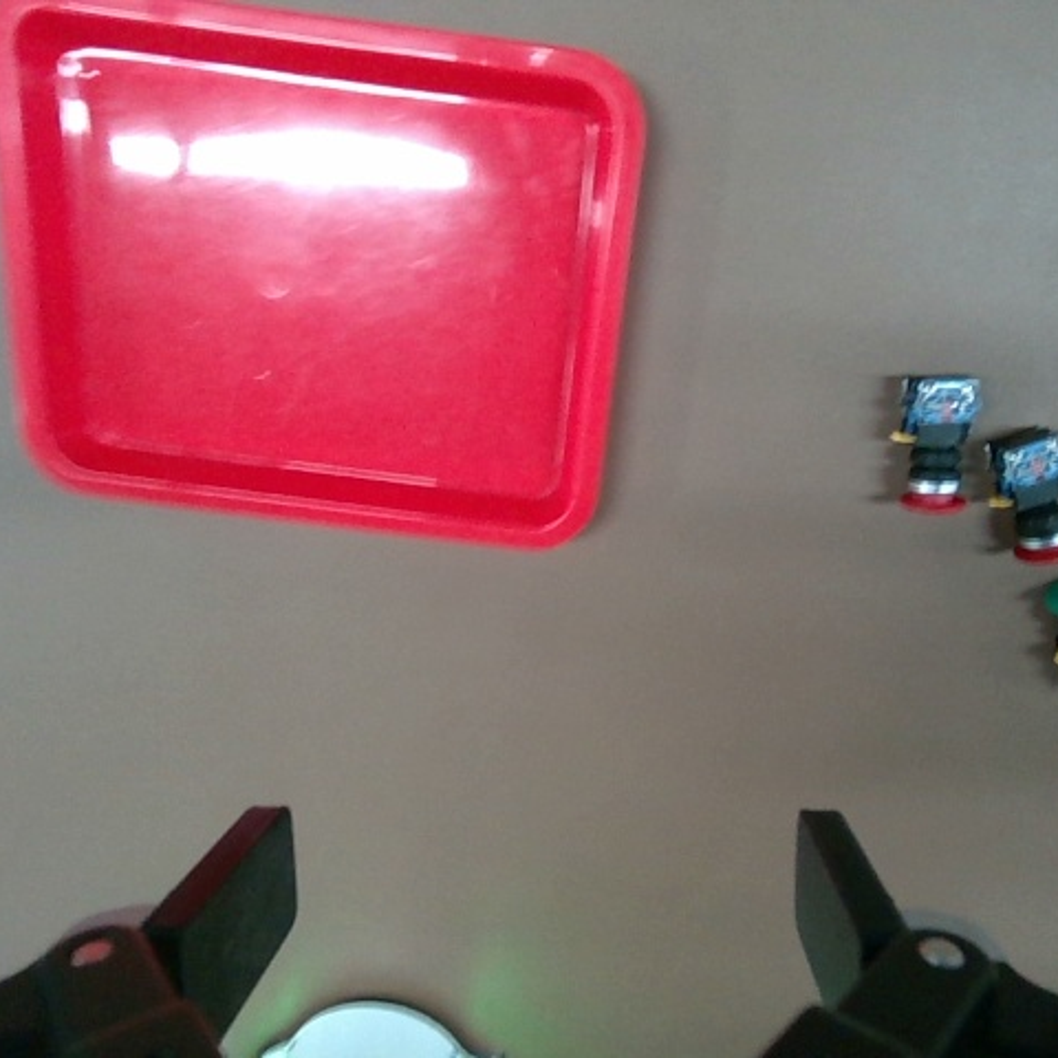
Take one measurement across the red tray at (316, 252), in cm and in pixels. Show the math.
Real size ≈ 33.2 cm
Edge pixels: (2, 228), (619, 305)
Size in the image = √((619 - 2)² + (305 - 228)²) = 622 px
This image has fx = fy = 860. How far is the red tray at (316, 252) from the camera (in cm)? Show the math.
Depth = focal length × real size / size in the image = 860 × 33.2 / 622 = 45.9 cm
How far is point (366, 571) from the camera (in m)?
0.545
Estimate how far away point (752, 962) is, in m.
0.648
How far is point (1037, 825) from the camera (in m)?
0.604
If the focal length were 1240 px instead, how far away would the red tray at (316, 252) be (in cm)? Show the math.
Depth = focal length × real size / size in the image = 1240 × 33.2 / 622 = 66.2 cm
